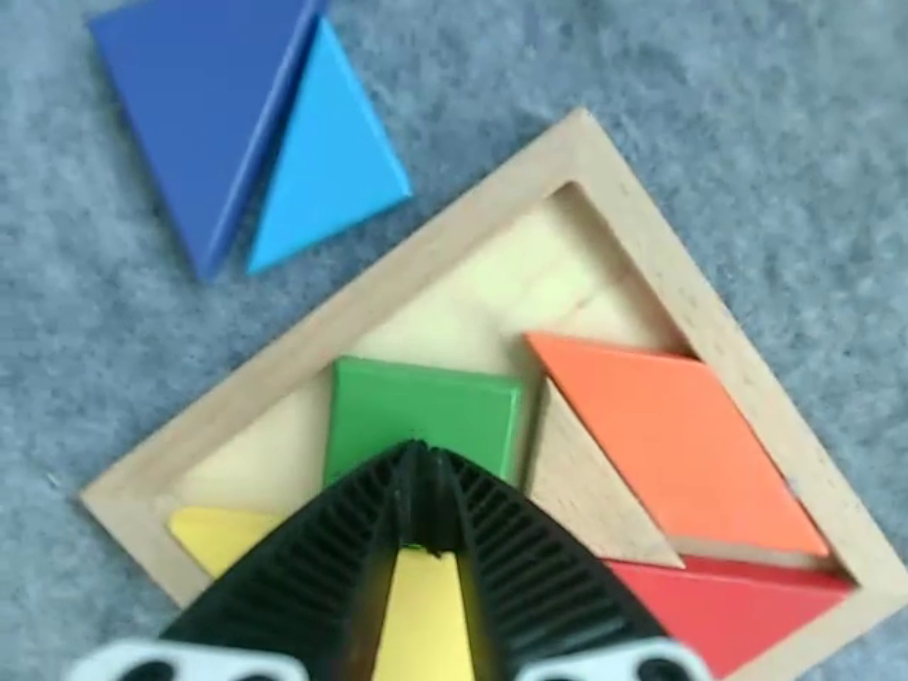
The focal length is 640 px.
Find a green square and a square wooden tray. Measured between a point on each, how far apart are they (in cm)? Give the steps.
Green square: pixel (426, 410), depth ≈ 11.8 cm
Square wooden tray: pixel (667, 270), depth ≈ 11.8 cm
Gap across the image ≈ 5.1 cm
Depth gap = 11.8 − 11.8 = 0.0 cm
Total distance = √(gap across the image² + depth gap²) = √(5.1² + 0.0²) = 5.1 cm
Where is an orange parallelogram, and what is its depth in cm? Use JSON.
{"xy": [667, 441], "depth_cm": 12.1}
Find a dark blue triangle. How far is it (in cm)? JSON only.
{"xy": [200, 101], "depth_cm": 11.0}
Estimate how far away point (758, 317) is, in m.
0.128
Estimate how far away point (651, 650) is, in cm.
7.6
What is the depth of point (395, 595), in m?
0.125
